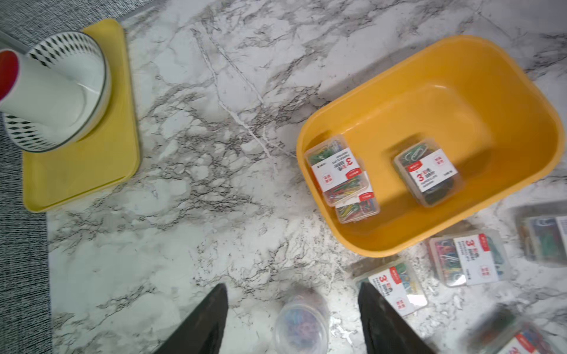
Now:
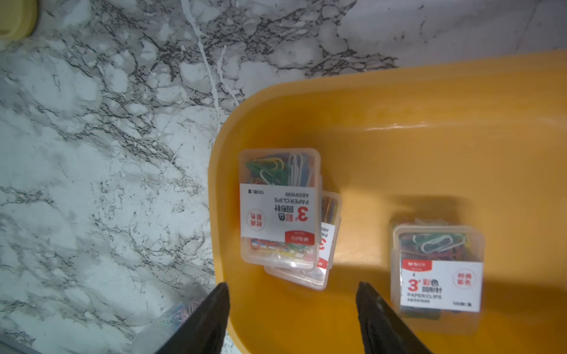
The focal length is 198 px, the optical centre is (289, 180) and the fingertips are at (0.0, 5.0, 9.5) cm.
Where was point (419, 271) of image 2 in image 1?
[418, 168]
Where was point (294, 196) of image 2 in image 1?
[341, 156]
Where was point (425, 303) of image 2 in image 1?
[432, 183]
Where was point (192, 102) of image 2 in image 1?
[254, 161]
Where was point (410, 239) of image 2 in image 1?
[404, 159]
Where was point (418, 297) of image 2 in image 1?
[427, 182]
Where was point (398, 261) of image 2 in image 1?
[406, 170]
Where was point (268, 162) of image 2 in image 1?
[320, 152]
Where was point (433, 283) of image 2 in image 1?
[428, 170]
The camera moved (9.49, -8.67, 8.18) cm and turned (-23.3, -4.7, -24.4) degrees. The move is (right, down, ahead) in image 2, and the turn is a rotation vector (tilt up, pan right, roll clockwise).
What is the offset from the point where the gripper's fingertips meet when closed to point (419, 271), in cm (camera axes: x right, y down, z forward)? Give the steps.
Same point in image 1: (418, 168)
Lens distortion: small
Corrected for the turn = (418, 168) rotated by (23.3, 4.7, 24.4) degrees = (461, 148)
Shift in y = 148 − 271 = -123 px
Pixels from centre = 148 − 180 = -32 px
Depth = (focal length × move down − pixels from centre × move ahead) / shift = (198 × (-8.67) − (-32) × 8.18) / (-123) = (-1716.66 − (-261.76)) / (-123) = -1454.9 / (-123) = 11.8 cm
Right of the camera ≈ 7.7 cm
Down from the camera ≈ 5.1 cm
From the fingertips = (right, down, depth) − fingertips = (7.7, 5.1, 11.8) − (0.0, 5.0, 9.5) = (7.7, 0.1, 2.3) cm
Between the fingers? no
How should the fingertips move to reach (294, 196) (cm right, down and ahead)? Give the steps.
Same point in image 1: (341, 156)
Lens distortion: small
Corrected for the turn = (341, 156) rotated by (23.3, 4.7, 24.4) degrees = (391, 99)
Shift in x = 391 − 294 = 97 px
Pixels from centre = 391 − 289 = 102 px
Depth = (focal length × move right − pixels from centre × move ahead) / shift = (198 × 9.49 − 102 × 8.18) / 97 = (1879.02 − 834.36) / 97 = 1044.66 / 97 = 10.8 cm
Right of the camera = (x − centre x) × depth / focal length = (294 − 289) × 10.8 / 198 = 0.3 cm
Down from the camera = (y − centre y) × depth / focal length = (196 − 180) × 10.8 / 198 = 0.9 cm
From the fingertips = (right, down, depth) − fingertips = (0.3, 0.9, 10.8) − (0.0, 5.0, 9.5) = (0.3, -4.1, 1.3) cm
Between the fingers? no
